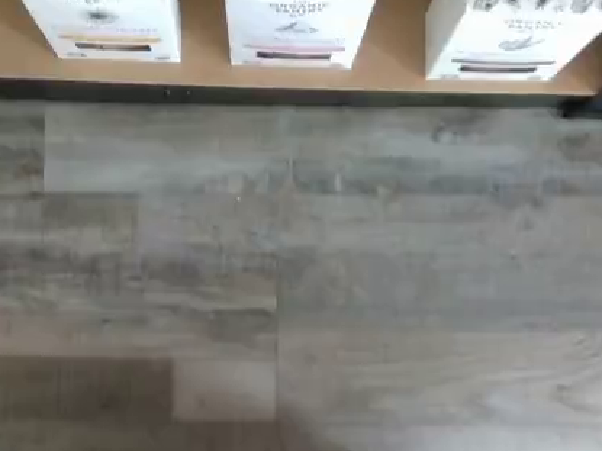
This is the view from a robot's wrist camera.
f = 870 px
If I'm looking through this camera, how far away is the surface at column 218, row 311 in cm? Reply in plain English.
The camera is separated from the surface at column 218, row 311 by 90.6 centimeters.
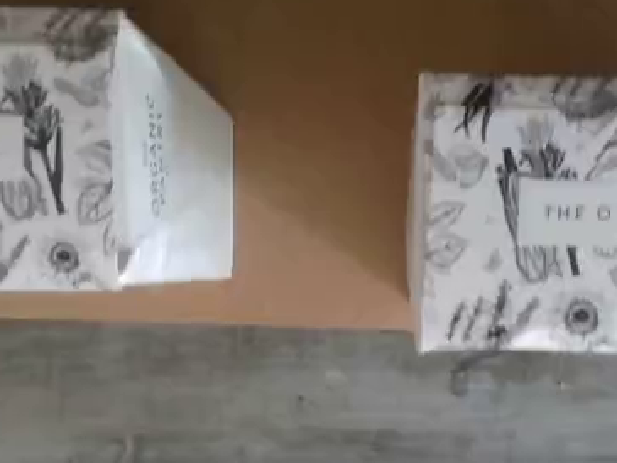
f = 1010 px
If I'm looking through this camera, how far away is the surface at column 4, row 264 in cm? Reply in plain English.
The camera is separated from the surface at column 4, row 264 by 23.5 centimeters.
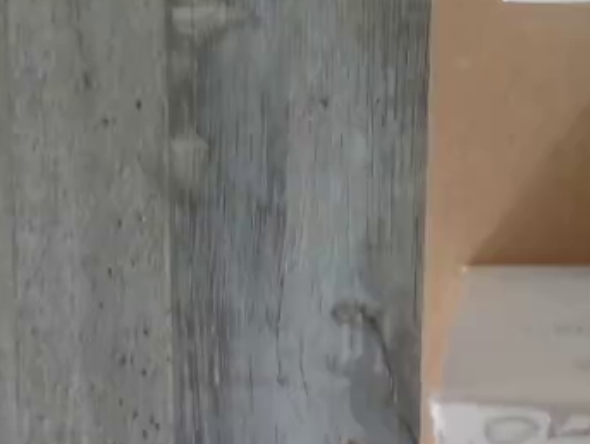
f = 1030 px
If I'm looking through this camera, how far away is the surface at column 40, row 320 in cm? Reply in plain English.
The camera is separated from the surface at column 40, row 320 by 38.1 centimeters.
